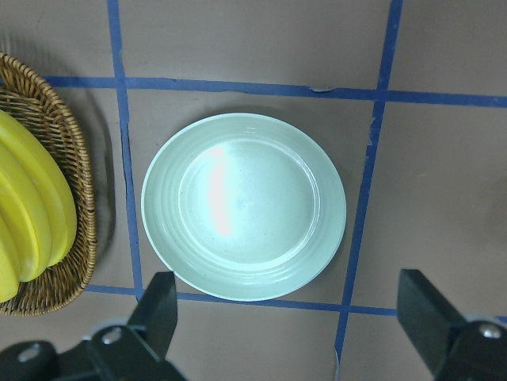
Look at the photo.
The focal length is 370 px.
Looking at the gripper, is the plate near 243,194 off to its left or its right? left
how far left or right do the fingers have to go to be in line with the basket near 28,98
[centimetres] 23.0 centimetres left
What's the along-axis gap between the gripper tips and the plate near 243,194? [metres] approx. 0.210 metres
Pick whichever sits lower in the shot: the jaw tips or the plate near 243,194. the jaw tips
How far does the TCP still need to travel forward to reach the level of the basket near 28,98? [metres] approx. 0.199 metres
